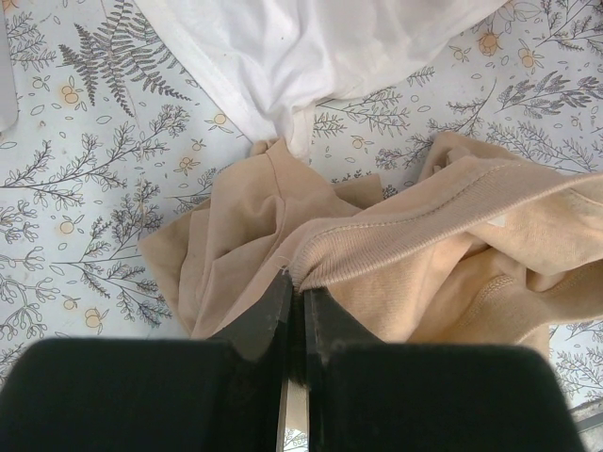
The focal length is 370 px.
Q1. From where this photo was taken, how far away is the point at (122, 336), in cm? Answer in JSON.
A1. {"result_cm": 26.2}

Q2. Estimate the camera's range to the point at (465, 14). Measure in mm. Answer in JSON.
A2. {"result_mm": 272}

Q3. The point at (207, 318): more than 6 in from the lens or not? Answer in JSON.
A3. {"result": true}

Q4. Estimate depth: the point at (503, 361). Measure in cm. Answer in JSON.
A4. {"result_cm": 3.4}

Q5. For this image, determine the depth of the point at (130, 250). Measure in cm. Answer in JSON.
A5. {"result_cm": 26.4}

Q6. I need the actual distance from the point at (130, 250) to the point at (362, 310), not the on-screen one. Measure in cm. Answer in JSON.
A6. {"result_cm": 18.5}

